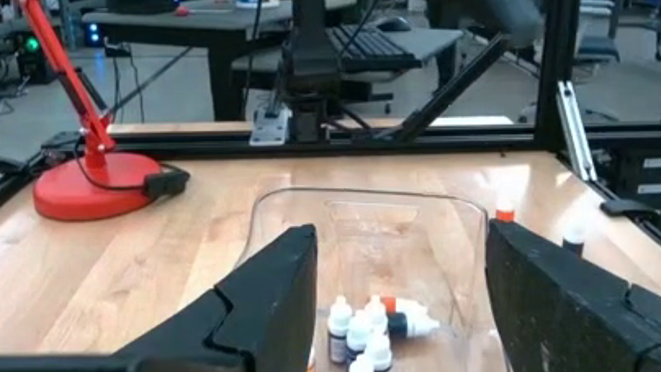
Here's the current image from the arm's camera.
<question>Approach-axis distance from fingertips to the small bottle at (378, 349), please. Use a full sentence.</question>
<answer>Along the gripper's pointing direction, the small bottle at (378, 349) lies ahead of the fingertips by 0.186 metres.</answer>
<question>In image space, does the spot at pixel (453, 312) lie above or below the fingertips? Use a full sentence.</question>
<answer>In the frame, the spot at pixel (453, 312) is below the fingertips.</answer>
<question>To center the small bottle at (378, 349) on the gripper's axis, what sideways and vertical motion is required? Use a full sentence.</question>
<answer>The in-plane displacement from the gripper axis to the small bottle at (378, 349) amounts to 0.009 metres right and 0.193 metres down.</answer>
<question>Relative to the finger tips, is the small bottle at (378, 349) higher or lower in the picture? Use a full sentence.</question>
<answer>In the picture, the small bottle at (378, 349) appears lower than the finger tips.</answer>
